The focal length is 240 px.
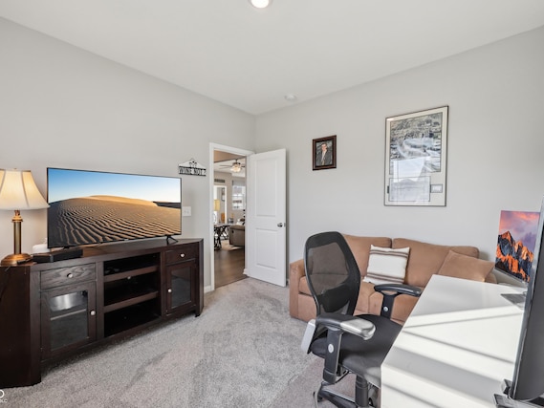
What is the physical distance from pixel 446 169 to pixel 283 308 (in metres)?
2.37

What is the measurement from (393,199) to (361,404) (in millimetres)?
2101

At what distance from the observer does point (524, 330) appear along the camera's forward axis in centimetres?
44

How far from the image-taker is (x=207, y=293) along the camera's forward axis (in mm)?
3429

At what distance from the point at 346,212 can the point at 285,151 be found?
130 cm

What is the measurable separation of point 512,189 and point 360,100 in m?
1.85

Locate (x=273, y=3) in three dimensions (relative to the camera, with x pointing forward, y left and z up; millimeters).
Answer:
(1834, -21, 1506)

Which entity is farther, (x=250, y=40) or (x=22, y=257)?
(x=250, y=40)

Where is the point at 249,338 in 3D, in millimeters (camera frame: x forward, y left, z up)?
(2292, 205, -1259)

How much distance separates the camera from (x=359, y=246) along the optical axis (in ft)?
9.28

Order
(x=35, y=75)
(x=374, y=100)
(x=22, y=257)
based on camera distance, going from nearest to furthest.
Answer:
1. (x=22, y=257)
2. (x=35, y=75)
3. (x=374, y=100)

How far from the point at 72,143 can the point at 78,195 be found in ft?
1.97

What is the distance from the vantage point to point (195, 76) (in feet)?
9.71

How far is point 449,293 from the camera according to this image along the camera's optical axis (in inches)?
53.0

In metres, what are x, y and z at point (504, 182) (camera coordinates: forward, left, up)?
(2.17, -2.17, 0.20)

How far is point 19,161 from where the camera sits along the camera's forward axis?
214 cm

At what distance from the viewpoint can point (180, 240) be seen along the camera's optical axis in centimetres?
287

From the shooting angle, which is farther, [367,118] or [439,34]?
[367,118]

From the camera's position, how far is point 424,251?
7.94 ft

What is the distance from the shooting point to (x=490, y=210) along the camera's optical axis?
2.24 metres

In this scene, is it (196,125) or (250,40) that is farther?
(196,125)

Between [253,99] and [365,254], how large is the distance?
8.63 ft

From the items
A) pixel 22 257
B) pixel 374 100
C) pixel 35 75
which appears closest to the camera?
pixel 22 257
